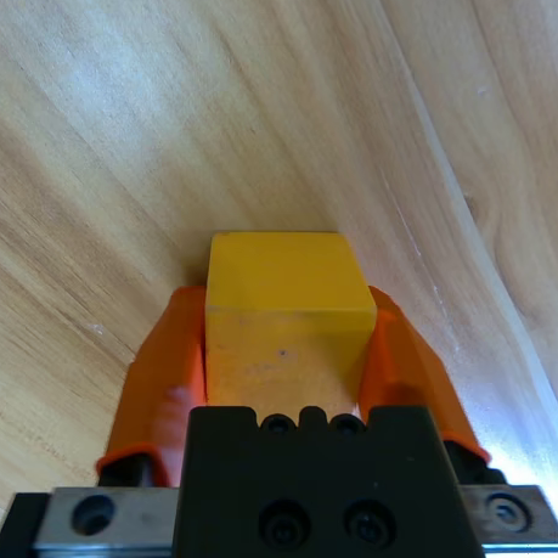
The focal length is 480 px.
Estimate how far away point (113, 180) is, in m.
0.13
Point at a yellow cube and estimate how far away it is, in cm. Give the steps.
Position in the image: (289, 305)
Edges: (206, 326), (373, 326)
Span in pixels = 373 - 206 = 167 px
True span ≈ 4.1 cm
Depth = focal length · true span / span in pixels = 480 · 4.1 / 167 = 11.8 cm
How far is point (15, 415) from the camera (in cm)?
17.2
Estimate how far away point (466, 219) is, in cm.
14.1
